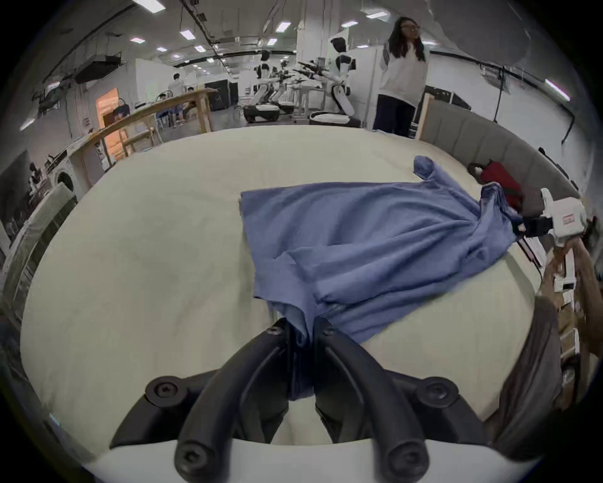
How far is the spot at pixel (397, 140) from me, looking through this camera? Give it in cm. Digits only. 79.5
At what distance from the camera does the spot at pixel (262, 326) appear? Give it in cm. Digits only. 15.1
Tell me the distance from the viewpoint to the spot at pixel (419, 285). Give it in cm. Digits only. 18.1
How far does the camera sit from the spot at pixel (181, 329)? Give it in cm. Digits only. 13.8
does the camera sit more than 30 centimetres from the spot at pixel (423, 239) no
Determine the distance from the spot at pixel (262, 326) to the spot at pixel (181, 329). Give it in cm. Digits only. 8.4
